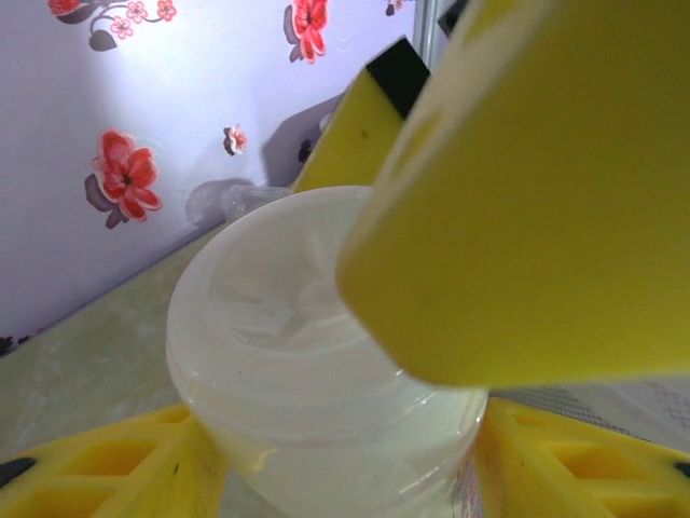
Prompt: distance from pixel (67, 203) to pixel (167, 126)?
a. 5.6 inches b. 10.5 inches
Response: a. 5.6 inches

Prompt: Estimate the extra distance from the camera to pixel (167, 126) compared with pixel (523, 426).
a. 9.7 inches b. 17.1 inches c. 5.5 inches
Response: b. 17.1 inches

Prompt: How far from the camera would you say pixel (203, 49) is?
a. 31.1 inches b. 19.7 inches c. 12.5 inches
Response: b. 19.7 inches

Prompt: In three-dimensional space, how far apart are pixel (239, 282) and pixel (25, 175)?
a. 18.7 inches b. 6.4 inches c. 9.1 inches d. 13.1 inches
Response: a. 18.7 inches

